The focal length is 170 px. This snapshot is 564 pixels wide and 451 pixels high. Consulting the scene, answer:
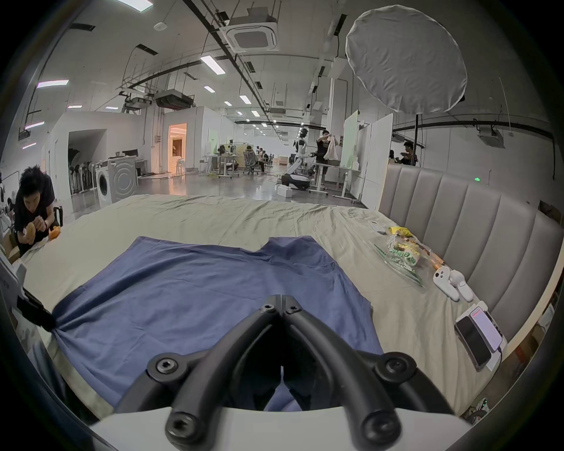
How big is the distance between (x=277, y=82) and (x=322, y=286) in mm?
8193

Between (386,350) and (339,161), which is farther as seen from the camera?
(339,161)

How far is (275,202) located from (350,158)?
10.938ft

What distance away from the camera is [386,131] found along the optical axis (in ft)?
6.95

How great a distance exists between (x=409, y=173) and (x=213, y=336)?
106.4cm

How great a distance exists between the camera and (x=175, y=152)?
6133mm

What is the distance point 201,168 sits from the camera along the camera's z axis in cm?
618.8

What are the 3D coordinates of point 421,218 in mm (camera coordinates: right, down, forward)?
(672, -33, 625)

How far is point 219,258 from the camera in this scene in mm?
432

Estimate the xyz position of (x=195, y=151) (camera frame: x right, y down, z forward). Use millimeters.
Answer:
(-3706, -3166, 6033)

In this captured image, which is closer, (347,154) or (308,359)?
(308,359)

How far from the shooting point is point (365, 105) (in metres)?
4.96

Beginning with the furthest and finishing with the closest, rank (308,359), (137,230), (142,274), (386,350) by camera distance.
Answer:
(137,230) → (142,274) → (386,350) → (308,359)

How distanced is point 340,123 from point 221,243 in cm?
612.5

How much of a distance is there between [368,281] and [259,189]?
3.74 meters

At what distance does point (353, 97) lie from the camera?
4584 millimetres

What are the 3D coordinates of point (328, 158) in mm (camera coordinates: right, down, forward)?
(1189, -1716, 3968)

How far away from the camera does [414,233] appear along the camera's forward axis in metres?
0.67

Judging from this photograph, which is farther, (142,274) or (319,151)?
(319,151)

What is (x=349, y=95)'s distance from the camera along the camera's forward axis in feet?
14.94

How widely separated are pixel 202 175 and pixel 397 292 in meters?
6.58

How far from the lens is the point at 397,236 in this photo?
1.718ft

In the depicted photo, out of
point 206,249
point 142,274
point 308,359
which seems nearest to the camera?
point 308,359
